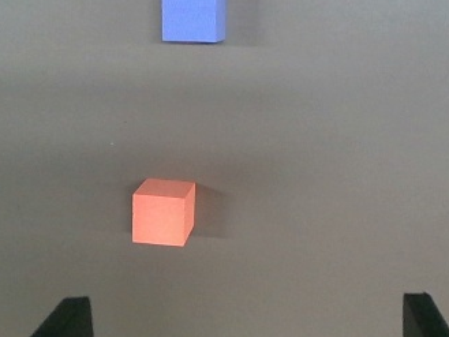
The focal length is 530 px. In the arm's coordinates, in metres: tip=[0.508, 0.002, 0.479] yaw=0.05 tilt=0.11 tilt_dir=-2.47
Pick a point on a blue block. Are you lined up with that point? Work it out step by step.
Blue block: at (193, 10)
Where the gripper would land: (304, 90)
Offset right in the picture ≈ -0.115 m
Offset up in the picture ≈ 0.095 m
Picture right, in the arm's axes = (cos(yaw), sin(yaw)) = (cos(0.05), sin(0.05)) = (0.999, 0.050)
Picture up, in the arm's axes = (-sin(yaw), cos(yaw)) = (-0.050, 0.999)
Move = offset right × picture right + offset up × picture up = -0.115 × (0.999, 0.050) + 0.095 × (-0.050, 0.999) = (-0.120, 0.089) m
New position = tip + move = (0.508, 0.002) + (-0.120, 0.089) = (0.388, 0.091) m
Distance to move = √((-0.120)² + 0.089²) = 0.149 m
Lined up (within 0.02 m)? 0.149 ≥ 0.02, so no
